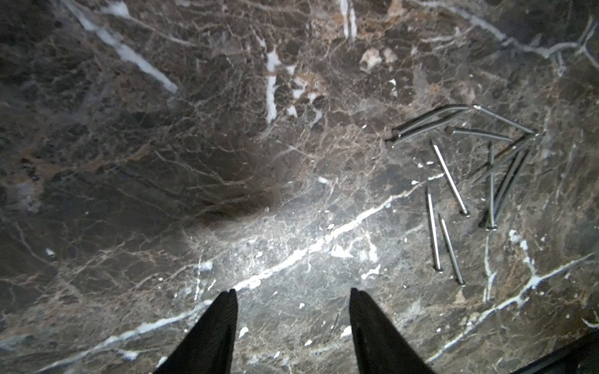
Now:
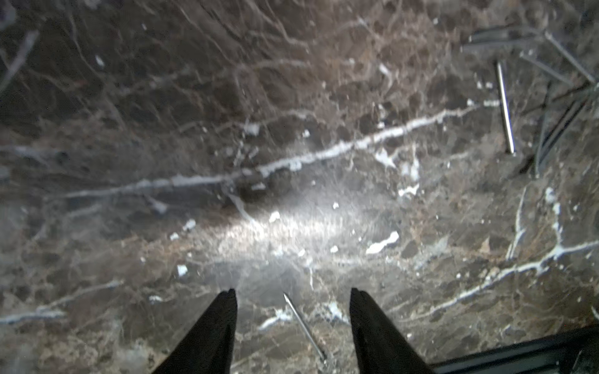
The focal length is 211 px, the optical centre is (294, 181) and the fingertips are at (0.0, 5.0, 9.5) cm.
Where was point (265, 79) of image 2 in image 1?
[210, 221]
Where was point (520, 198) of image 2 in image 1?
[485, 247]
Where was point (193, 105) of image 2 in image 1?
[146, 262]
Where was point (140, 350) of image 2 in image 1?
out of view
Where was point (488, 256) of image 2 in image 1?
[465, 305]
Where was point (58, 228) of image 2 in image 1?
out of view
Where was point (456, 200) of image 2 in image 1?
[420, 267]
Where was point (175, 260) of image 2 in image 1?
out of view
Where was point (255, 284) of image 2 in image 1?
out of view
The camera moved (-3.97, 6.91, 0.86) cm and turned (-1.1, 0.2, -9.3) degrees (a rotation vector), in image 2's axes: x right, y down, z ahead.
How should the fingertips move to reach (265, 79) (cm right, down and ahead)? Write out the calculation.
Same point in image 1: (210, 221)
Lens distortion: small
Corrected for the turn = (210, 221) rotated by (1.1, -0.2, 9.3) degrees = (204, 203)
Parallax in y = 203 − 79 = 124 px
Pixels from centre = 203 − 181 = 22 px
Depth = (focal length × move down − pixels from centre × move ahead) / parallax = (211 × 6.91 − 22 × 0.86) / 124 = (1458.01 − 18.92) / 124 = 1439.09 / 124 = 11.6 cm
Right of the camera ≈ -1.6 cm
Down from the camera ≈ -5.3 cm
Offset = (right, down, depth) − fingertips = (-1.6, -5.3, 11.6) − (0.0, 5.0, 9.5) = (-1.6, -10.3, 2.1) cm
Would closing now pinch that exact spot? no
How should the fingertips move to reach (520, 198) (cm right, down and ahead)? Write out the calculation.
Same point in image 1: (485, 247)
Lens distortion: small
Corrected for the turn = (485, 247) rotated by (1.1, -0.2, 9.3) degrees = (470, 272)
Parallax in y = 272 − 198 = 74 px
Pixels from centre = 272 − 181 = 91 px
Depth = (focal length × move down − pixels from centre × move ahead) / parallax = (211 × 6.91 − 91 × 0.86) / 74 = (1458.01 − 78.26) / 74 = 1379.75 / 74 = 18.6 cm
Right of the camera ≈ 20.1 cm
Down from the camera ≈ 1.4 cm
Offset = (right, down, depth) − fingertips = (20.1, 1.4, 18.6) − (0.0, 5.0, 9.5) = (20.1, -3.6, 9.1) cm
Would closing now pinch that exact spot? no
